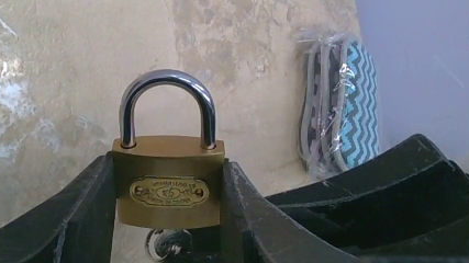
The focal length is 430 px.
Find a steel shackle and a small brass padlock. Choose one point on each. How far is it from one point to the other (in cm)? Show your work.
Steel shackle: at (164, 77), depth ≈ 13.6 cm
Small brass padlock: at (168, 175), depth ≈ 14.0 cm
Gap in the image plane ≈ 3.2 cm
Depth gap = 14.0 - 13.6 = 0.4 cm
Straight-line distance = √(gap in the image plane² + depth gap²) = √(3.2² + 0.4²) = 3.2 cm
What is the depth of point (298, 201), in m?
0.182
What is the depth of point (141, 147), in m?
0.142
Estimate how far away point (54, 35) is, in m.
0.254
